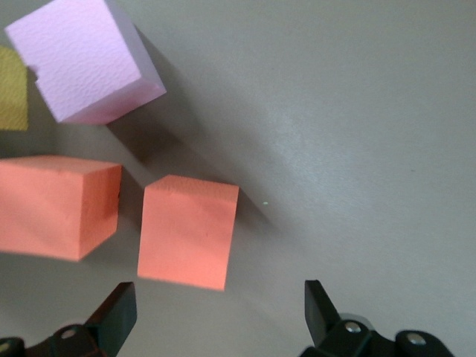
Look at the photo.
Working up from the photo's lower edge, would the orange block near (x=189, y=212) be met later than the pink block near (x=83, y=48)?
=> No
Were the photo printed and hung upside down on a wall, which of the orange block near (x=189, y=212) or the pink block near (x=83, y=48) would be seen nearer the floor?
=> The pink block
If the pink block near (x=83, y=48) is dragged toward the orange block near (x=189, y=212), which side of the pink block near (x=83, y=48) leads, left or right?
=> Right
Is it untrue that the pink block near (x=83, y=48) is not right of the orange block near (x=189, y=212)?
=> No
